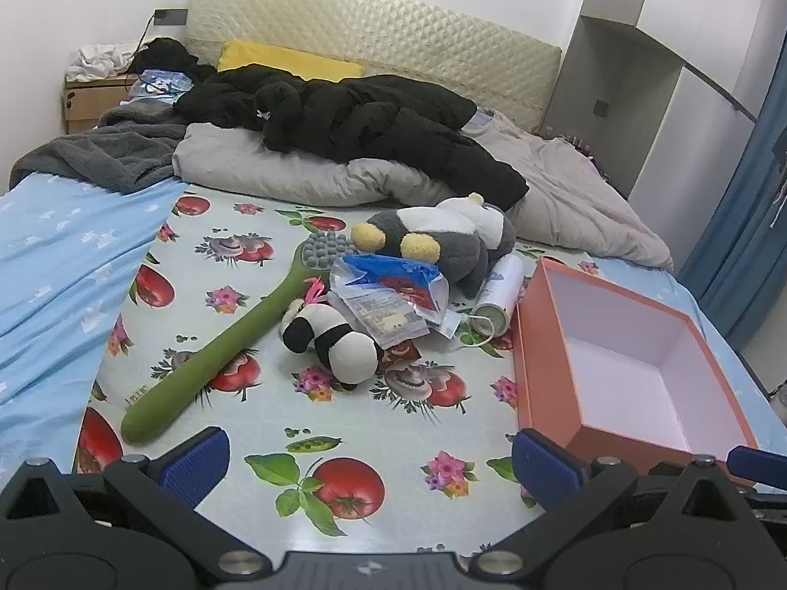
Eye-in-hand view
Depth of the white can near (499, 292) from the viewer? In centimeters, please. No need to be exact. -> 64 centimeters
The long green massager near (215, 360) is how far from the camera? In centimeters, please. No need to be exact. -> 46 centimeters
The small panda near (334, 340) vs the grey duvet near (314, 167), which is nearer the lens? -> The small panda
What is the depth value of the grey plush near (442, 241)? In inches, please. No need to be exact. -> 24 inches
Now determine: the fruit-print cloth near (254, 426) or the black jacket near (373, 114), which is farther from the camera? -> The black jacket
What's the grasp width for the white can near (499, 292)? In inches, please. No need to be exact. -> 2 inches
